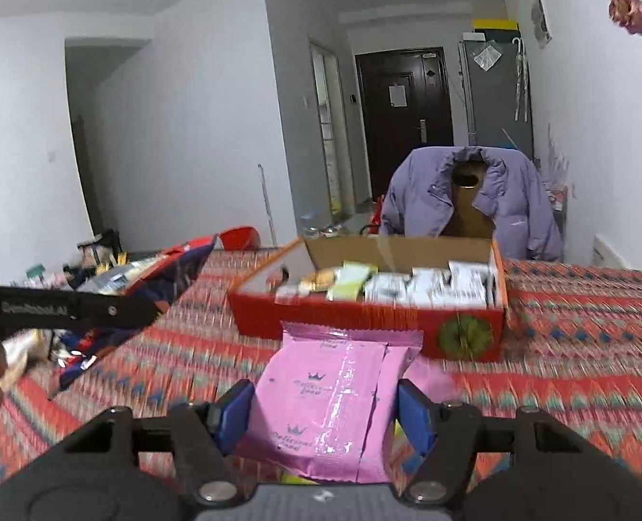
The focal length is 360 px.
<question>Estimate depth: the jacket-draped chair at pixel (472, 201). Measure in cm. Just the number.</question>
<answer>114</answer>
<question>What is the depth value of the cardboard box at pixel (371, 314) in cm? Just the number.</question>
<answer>36</answer>
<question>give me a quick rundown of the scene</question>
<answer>A gripper is holding a shiny wrapped packet over a table with a patterned cloth, with an open box of small packets just behind it. Other items are piled on the left side of the table, and a puffy jacket hangs over a chair on the far side. Behind that is a room with pale walls, a dark door and a tall grey cabinet or fridge.</answer>
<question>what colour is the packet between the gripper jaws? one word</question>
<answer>Pink</answer>
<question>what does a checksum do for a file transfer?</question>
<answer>It lets you check that the data arrived without being corrupted.</answer>
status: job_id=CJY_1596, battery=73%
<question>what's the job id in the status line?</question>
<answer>It's CJY_1596.</answer>
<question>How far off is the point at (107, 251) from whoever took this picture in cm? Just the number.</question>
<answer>214</answer>
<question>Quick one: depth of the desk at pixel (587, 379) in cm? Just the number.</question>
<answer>27</answer>
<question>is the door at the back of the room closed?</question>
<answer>Yes, it's shut.</answer>
